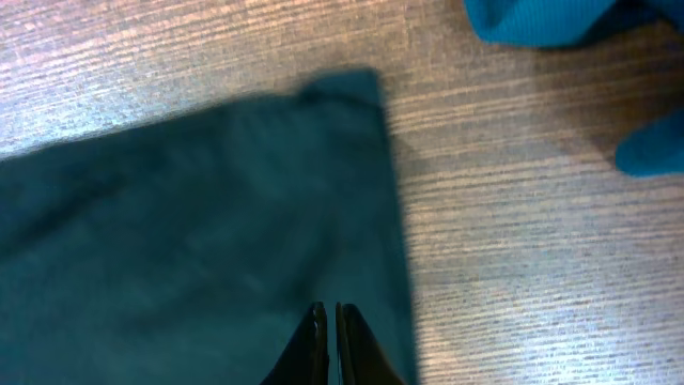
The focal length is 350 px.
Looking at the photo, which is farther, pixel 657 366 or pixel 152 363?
pixel 152 363

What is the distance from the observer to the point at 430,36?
0.385 ft

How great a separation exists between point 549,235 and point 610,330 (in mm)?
40

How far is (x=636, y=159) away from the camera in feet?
0.341

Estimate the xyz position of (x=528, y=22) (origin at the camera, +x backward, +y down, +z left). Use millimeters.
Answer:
(-94, -46, -52)

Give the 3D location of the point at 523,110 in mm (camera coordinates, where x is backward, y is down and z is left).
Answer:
(-116, -27, -62)

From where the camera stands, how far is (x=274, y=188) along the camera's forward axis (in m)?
0.127

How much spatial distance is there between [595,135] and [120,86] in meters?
0.170

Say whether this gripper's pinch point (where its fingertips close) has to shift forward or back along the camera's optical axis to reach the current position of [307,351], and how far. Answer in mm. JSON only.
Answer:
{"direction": "back", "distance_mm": 29}

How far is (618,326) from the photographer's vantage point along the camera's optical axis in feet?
0.392

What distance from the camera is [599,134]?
11.5cm

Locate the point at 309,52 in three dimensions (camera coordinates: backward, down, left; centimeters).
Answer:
(-12.2, -4.9, 1.0)

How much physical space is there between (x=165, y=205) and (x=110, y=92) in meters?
0.047

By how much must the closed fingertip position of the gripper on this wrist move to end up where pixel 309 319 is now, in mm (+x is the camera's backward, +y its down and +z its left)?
(15, -5, 7)

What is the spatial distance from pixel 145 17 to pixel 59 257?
10.2 cm

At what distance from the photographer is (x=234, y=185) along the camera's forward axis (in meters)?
0.129

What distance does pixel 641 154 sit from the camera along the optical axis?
10.1 centimetres

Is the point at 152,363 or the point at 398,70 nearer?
the point at 398,70

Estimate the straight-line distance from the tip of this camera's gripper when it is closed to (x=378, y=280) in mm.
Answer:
35

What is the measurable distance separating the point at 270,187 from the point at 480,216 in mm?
75

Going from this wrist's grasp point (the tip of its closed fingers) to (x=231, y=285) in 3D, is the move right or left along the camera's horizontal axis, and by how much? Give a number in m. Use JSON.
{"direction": "left", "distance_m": 0.041}

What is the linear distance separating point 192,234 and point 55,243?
0.061m

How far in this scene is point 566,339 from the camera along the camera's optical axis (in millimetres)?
122

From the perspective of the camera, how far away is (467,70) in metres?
0.117
